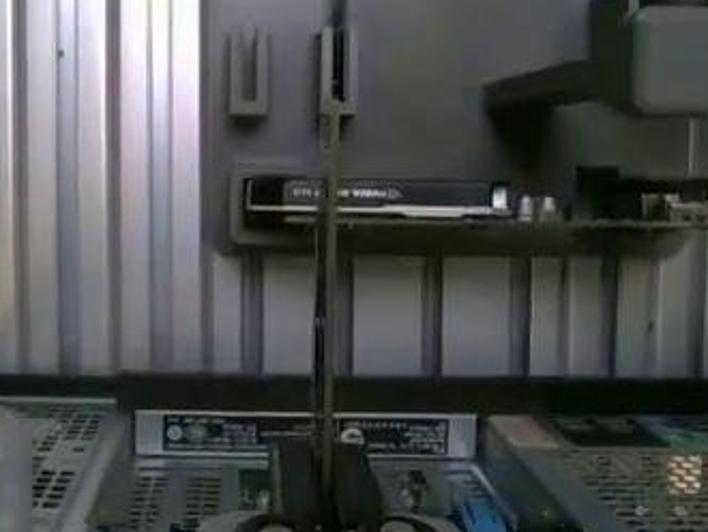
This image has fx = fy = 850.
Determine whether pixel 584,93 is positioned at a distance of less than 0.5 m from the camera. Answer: yes
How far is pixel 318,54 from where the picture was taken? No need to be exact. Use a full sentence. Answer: From where the picture was taken, pixel 318,54 is about 0.34 m away.
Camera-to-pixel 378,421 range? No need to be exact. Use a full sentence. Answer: Relative to the camera, pixel 378,421 sits at a depth of 0.36 m.
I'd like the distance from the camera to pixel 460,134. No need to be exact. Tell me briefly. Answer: Pixel 460,134 appears at a camera distance of 0.36 m.
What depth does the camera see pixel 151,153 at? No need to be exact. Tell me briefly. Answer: The depth at pixel 151,153 is 0.35 m.
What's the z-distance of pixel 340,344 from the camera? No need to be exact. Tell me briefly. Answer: Measured from the camera, pixel 340,344 is 0.38 m away.
